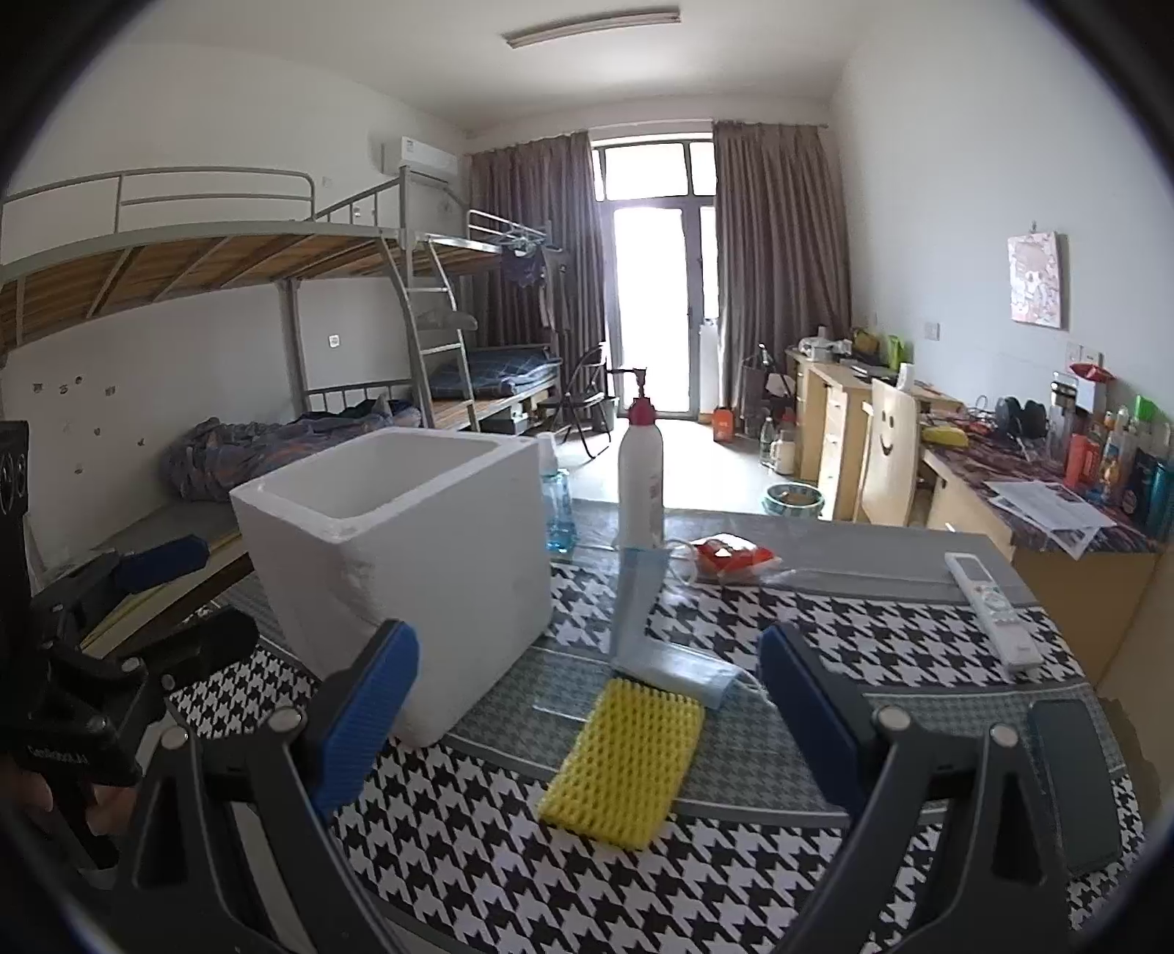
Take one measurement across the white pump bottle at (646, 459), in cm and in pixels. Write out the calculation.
True size ≈ 4.1 cm
Opposite edges: (618, 459), (663, 459)
Apparent size = 663 − 618 = 45 px
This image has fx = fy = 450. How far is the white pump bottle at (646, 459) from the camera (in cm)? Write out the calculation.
Depth = focal length × true size ÷ apparent size = 450 × 4.1 ÷ 45 = 41.0 cm
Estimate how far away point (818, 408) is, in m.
2.304
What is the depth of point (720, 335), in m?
3.455
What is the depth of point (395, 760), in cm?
24.0
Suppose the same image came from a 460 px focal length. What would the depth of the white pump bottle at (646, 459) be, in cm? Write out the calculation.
Depth = focal length × true size ÷ apparent size = 460 × 4.1 ÷ 45 = 41.9 cm
